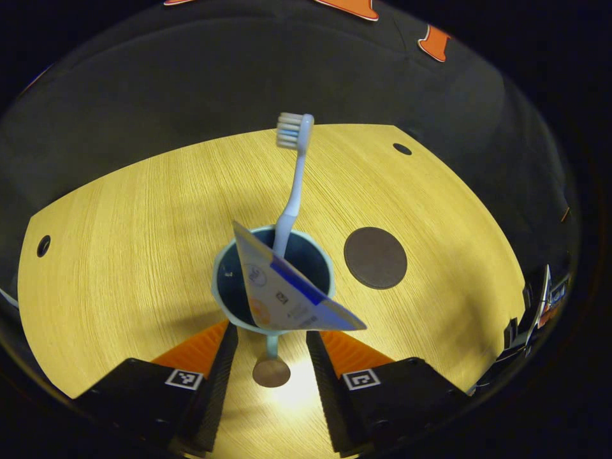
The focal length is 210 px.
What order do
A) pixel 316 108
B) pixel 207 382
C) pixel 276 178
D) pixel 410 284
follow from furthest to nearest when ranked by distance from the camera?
pixel 316 108
pixel 276 178
pixel 410 284
pixel 207 382

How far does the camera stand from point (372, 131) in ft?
1.555

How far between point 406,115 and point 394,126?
0.215 ft

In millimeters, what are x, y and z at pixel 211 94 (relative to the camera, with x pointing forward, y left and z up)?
(256, 150, 275)

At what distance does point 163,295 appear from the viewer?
6.95 inches

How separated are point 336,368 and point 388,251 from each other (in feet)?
0.695

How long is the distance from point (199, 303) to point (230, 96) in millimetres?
382

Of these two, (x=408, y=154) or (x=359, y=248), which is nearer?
(x=359, y=248)

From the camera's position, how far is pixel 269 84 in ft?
0.955

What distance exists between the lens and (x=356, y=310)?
0.210 metres

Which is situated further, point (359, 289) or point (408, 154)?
point (408, 154)

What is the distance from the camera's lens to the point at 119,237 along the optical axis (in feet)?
0.652

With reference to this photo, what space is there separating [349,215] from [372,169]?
0.148 metres

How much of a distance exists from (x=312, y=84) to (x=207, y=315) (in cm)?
49.5

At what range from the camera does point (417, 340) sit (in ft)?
0.643

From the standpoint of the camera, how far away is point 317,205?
0.284 meters

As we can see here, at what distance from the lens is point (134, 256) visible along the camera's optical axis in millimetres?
192

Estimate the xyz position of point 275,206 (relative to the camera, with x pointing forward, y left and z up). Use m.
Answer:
(0.272, 0.041, 0.035)

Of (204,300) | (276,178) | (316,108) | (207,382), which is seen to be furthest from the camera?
(316,108)

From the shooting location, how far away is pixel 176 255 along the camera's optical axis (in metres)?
0.208

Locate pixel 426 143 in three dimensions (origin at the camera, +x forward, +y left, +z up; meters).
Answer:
(0.504, -0.389, 0.298)

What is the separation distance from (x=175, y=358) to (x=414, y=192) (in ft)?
1.390

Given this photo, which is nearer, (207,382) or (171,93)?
(207,382)
